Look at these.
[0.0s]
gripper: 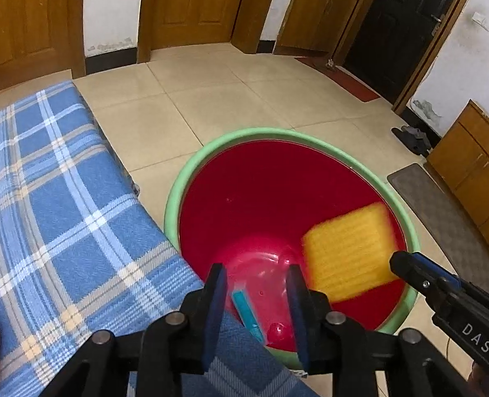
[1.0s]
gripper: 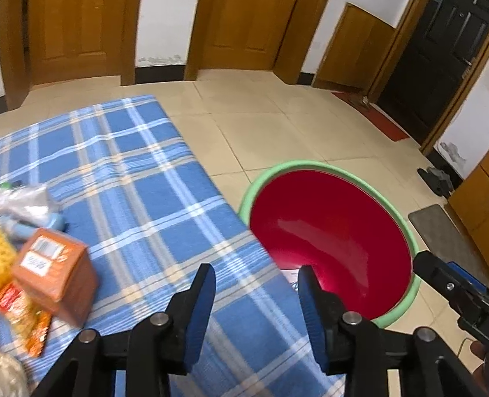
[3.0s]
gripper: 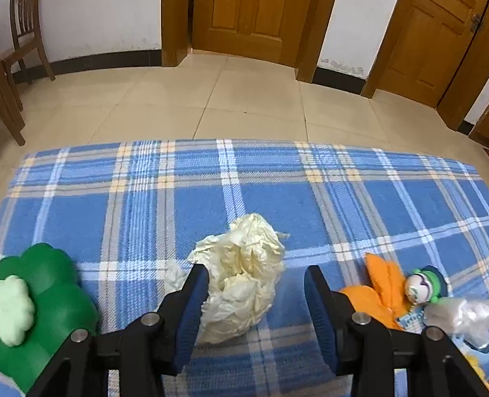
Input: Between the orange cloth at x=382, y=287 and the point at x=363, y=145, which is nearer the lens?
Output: The orange cloth at x=382, y=287.
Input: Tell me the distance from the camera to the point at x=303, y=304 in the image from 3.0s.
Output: 5in.
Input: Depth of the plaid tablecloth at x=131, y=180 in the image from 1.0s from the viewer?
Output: 9in.
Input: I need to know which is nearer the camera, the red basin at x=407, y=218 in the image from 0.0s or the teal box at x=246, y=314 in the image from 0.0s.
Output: The red basin.
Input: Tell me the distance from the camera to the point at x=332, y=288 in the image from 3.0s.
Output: 6in.
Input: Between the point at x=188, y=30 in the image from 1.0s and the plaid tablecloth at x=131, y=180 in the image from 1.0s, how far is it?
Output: 62in.
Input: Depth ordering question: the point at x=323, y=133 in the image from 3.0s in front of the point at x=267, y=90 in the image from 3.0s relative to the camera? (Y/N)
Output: Y.
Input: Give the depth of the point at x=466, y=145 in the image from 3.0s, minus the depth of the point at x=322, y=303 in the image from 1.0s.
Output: 52in.
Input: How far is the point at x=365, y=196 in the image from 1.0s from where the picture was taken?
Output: 14in.
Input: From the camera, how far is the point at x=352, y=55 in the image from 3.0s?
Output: 50in.
